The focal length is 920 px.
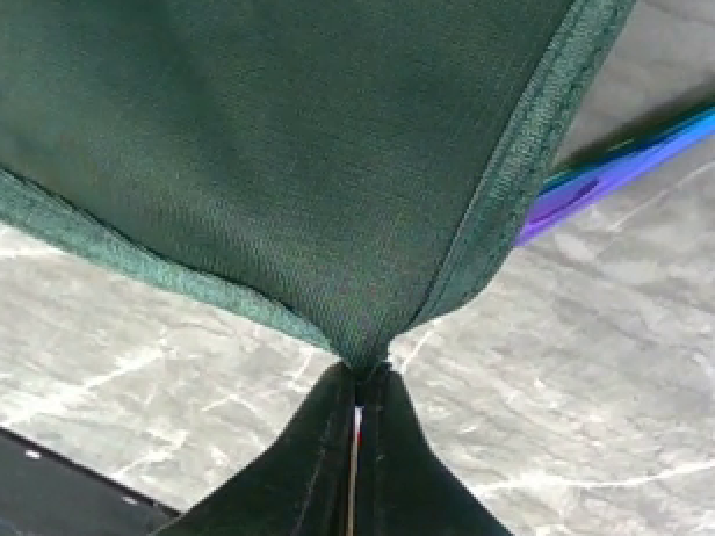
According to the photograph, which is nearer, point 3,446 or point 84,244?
point 84,244

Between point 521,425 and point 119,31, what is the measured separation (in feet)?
0.47

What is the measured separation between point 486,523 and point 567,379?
0.15m

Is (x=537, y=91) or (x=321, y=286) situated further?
(x=321, y=286)

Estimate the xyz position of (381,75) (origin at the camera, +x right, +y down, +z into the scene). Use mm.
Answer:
(4, -34, 162)

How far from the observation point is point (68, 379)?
285mm

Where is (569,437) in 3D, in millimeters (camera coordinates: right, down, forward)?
(56, 45, 240)

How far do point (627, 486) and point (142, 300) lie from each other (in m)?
0.14

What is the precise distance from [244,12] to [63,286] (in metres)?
0.12

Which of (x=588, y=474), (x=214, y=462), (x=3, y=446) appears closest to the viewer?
(x=588, y=474)

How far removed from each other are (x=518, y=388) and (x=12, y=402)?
0.565ft

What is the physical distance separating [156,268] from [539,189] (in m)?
0.09

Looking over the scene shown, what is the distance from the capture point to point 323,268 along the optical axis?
0.589ft

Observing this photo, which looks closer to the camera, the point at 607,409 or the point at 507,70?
the point at 507,70

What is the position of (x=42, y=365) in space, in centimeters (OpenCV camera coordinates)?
(-9.6, 3.0, 28.3)

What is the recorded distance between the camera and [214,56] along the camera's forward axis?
0.17 meters

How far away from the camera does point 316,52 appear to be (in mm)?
163

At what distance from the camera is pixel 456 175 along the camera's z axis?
0.17m

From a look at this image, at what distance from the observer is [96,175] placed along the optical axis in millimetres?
186

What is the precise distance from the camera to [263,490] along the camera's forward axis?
0.09m

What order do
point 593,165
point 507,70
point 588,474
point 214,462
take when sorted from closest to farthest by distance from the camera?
point 507,70 < point 593,165 < point 588,474 < point 214,462

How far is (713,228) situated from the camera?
0.18 meters

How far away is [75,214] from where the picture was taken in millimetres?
195
